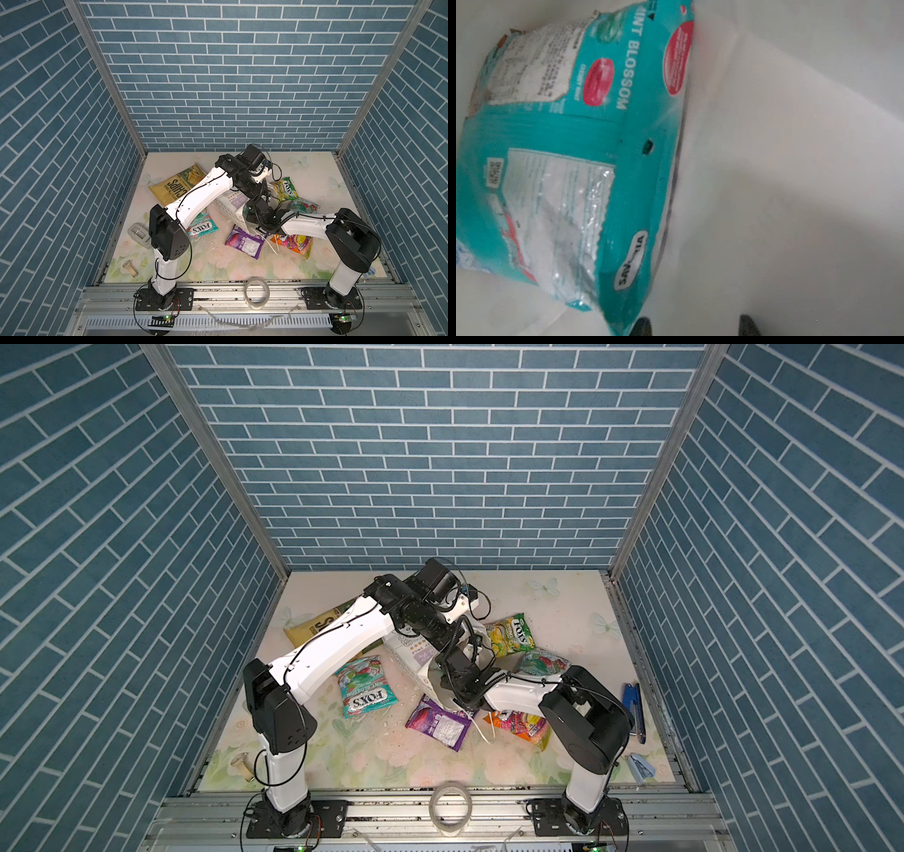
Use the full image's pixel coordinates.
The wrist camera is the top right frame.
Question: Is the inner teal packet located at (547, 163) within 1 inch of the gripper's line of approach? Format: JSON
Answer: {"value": false}

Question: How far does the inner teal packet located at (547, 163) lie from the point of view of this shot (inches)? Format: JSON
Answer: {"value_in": 4.3}

